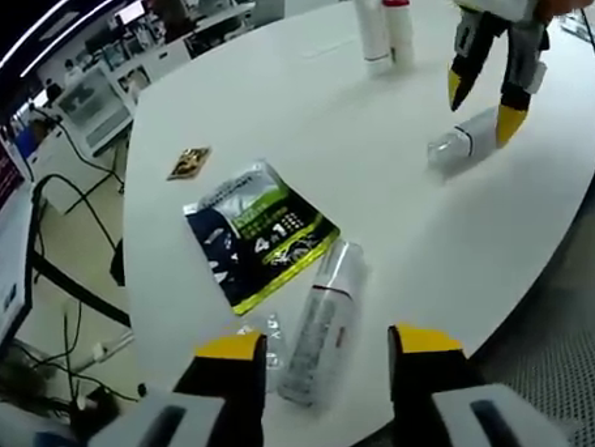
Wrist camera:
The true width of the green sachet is 4.6 inches.
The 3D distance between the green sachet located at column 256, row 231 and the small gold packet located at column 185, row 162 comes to 8.1 inches.
